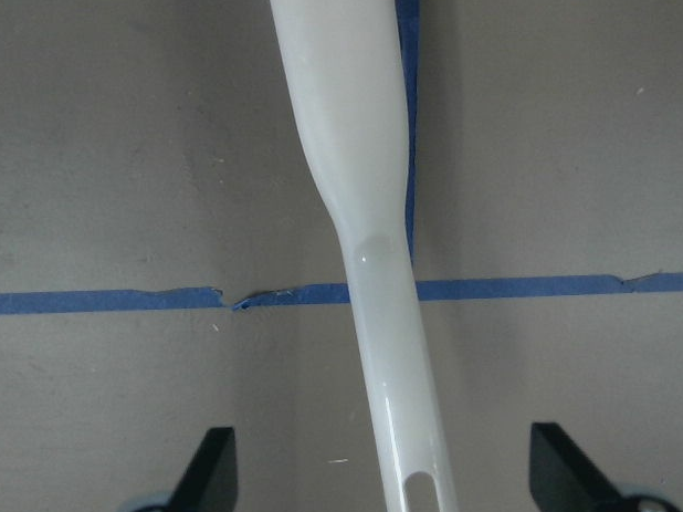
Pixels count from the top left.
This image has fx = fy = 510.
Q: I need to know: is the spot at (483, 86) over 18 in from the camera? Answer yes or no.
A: No.
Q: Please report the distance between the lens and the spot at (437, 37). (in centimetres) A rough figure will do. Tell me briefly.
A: The spot at (437, 37) has a depth from the camera of 21 cm.
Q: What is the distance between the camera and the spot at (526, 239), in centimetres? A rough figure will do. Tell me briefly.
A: The spot at (526, 239) lies at roughly 24 cm from the camera.
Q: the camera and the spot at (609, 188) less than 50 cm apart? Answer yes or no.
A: Yes.
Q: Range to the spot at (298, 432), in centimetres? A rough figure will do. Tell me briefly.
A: The spot at (298, 432) sits 26 cm from the camera.
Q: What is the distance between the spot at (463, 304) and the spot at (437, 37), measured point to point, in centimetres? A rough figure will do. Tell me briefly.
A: The distance from the spot at (463, 304) to the spot at (437, 37) is 12 cm.
